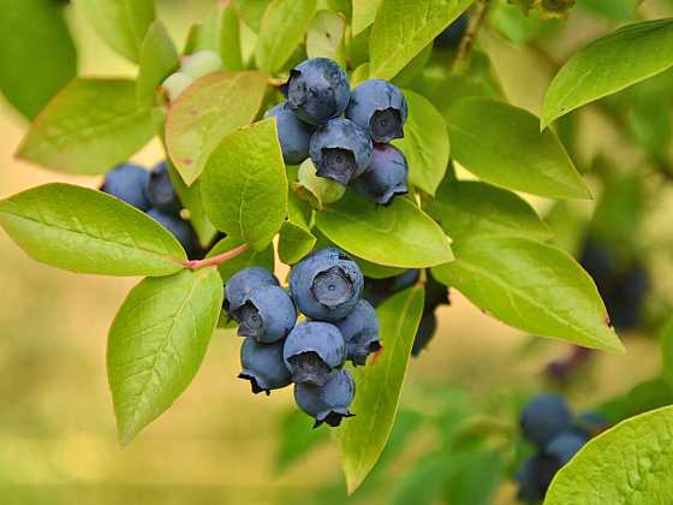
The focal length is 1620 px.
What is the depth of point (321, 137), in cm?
32.0
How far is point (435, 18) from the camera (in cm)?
33.3
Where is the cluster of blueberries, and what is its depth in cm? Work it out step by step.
Pixel: (309, 337)
Opposite edges: (292, 267), (334, 426)
Size in pixels = sqrt((334 - 292)^2 + (426 - 267)^2) = 164 px
True size ≈ 3.2 cm
Distance from the camera = focal length * true size / size in pixels = 1620 * 3.2 / 164 = 31.6 cm
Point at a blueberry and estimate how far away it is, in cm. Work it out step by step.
Pixel: (326, 284)
Opposite edges: (295, 302), (358, 267)
Size in pixels = sqrt((358 - 295)^2 + (302 - 267)^2) = 72 px
True size ≈ 1.4 cm
Distance from the camera = focal length * true size / size in pixels = 1620 * 1.4 / 72 = 31.5 cm
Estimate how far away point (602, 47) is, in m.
0.34
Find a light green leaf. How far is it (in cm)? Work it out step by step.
Pixel: (380, 388)
Opposite edges: (349, 492), (411, 287)
Size in pixels = sqrt((411 - 349)^2 + (492 - 287)^2) = 214 px
True size ≈ 4.6 cm
Distance from the camera = focal length * true size / size in pixels = 1620 * 4.6 / 214 = 34.8 cm
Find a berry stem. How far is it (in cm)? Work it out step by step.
Pixel: (214, 259)
Opposite edges: (185, 267), (246, 249)
Size in pixels = sqrt((246 - 185)^2 + (267 - 249)^2) = 64 px
True size ≈ 1.3 cm
Distance from the camera = focal length * true size / size in pixels = 1620 * 1.3 / 64 = 32.9 cm
